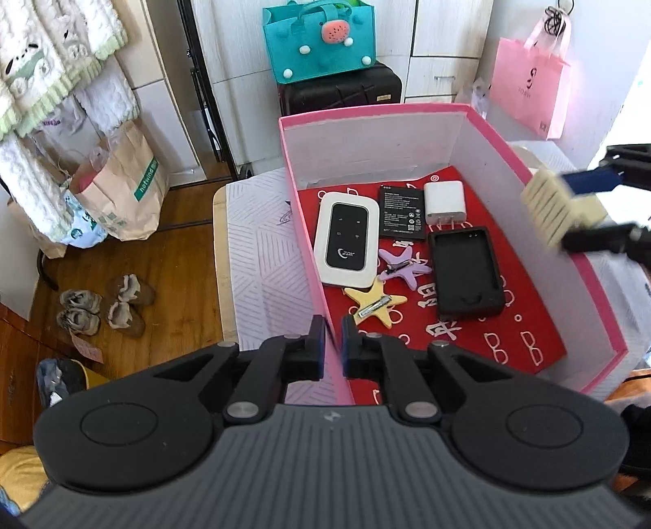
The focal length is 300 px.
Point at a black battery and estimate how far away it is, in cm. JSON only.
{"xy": [401, 212], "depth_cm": 30.3}
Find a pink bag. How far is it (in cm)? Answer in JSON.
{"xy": [529, 86], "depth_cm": 70.8}
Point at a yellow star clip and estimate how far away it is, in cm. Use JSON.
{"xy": [376, 303], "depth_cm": 24.5}
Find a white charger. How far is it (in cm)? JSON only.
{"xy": [444, 202], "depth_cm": 28.9}
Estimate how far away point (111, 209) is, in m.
0.762
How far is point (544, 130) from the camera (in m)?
0.705
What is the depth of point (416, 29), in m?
0.818
